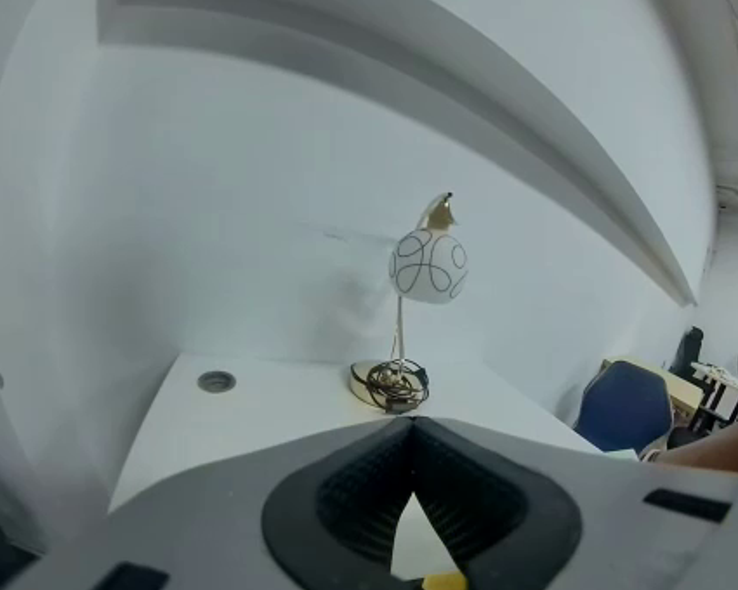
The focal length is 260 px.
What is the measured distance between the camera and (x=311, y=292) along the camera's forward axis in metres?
0.550

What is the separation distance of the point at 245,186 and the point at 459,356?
69.4 cm

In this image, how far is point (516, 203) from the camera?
643mm

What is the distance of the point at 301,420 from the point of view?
0.411 metres

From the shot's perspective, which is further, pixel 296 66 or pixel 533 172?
pixel 533 172

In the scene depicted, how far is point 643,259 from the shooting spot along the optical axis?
1066 millimetres

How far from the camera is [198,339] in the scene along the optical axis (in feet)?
1.661

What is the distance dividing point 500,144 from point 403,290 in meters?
0.509

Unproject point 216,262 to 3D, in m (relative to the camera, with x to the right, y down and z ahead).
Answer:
(-0.293, -0.060, 0.477)

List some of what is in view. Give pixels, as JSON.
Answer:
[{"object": "yellow knife", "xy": [445, 587]}]

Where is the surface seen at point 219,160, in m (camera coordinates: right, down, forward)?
(-0.277, -0.239, 0.424)

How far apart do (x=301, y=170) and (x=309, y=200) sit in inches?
2.30

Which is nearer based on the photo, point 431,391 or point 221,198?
point 221,198

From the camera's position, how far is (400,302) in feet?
1.787

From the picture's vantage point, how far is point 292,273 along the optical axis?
526mm

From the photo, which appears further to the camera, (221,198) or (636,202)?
(636,202)

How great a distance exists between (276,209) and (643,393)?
1.562 m

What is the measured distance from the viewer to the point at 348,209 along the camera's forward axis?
52.1 cm
